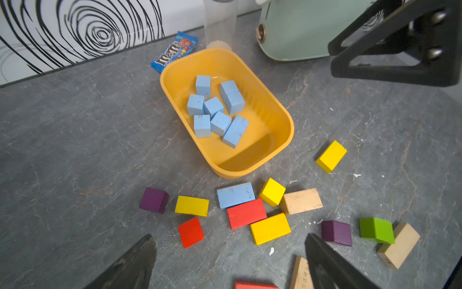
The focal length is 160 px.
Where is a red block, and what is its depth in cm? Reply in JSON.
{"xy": [247, 213], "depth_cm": 25.8}
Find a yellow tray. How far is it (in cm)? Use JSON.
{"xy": [268, 134], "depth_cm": 33.4}
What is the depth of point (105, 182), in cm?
27.2
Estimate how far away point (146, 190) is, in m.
0.245
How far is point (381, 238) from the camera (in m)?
0.247
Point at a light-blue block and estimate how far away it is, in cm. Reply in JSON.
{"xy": [234, 195], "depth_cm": 26.8}
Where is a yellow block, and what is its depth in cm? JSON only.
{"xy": [272, 228], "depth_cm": 25.3}
